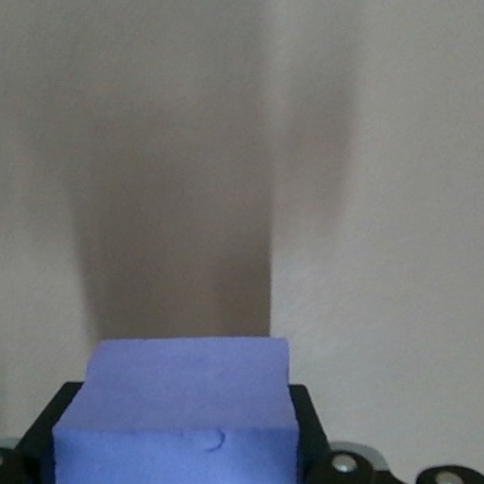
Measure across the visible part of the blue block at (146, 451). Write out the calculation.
Actual size ≈ 5.3 cm
Edge pixels: (55, 451), (296, 451)
Size in the image = 296 - 55 = 241 px
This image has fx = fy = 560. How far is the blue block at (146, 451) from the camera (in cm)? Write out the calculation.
Depth = focal length · actual size / size in the image = 560 · 5.3 / 241 = 12.3 cm
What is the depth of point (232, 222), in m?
0.198
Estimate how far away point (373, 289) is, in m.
0.204
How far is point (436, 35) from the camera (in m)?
0.182
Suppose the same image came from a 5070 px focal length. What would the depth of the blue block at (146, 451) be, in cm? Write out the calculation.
Depth = focal length · actual size / size in the image = 5070 · 5.3 / 241 = 111.5 cm
